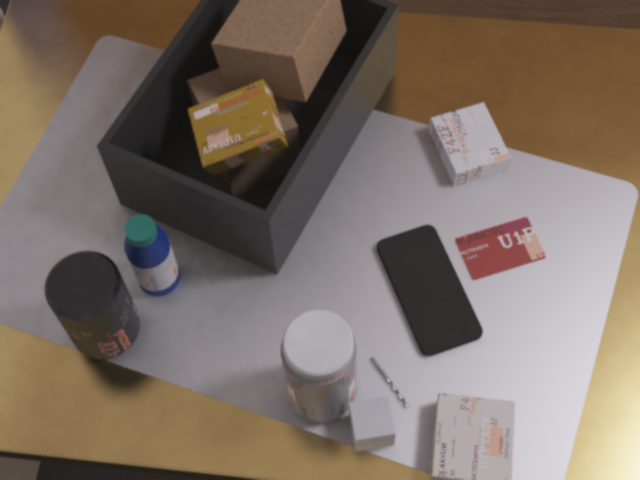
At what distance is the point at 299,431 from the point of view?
3.354ft

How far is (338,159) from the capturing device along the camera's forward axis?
1.145 m

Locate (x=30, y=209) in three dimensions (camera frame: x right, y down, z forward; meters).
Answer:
(-0.325, -0.034, 1.151)

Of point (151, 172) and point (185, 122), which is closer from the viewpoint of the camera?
point (151, 172)

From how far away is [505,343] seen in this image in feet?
3.472

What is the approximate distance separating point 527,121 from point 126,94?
474mm

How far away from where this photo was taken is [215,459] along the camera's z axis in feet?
3.319

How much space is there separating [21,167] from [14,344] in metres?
0.220

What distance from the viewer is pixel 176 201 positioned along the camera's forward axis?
3.497 ft

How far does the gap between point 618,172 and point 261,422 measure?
0.488 meters

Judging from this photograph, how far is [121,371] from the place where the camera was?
105.8cm

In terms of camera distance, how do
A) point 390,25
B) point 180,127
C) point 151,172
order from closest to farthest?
point 151,172 < point 390,25 < point 180,127

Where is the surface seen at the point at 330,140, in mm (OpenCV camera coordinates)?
(11, -105, 1084)

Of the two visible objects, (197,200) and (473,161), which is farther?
(473,161)

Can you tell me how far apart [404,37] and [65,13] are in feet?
1.395

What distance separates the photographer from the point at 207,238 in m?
1.111

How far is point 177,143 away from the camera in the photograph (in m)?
1.183
